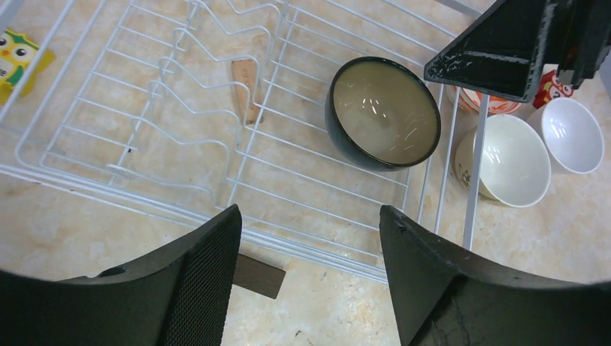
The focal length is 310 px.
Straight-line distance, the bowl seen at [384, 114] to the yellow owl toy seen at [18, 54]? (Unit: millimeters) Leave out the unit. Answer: 371
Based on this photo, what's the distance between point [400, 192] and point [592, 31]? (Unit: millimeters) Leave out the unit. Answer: 252
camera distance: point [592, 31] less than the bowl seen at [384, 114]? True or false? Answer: True.
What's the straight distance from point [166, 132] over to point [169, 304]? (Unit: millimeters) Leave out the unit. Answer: 303
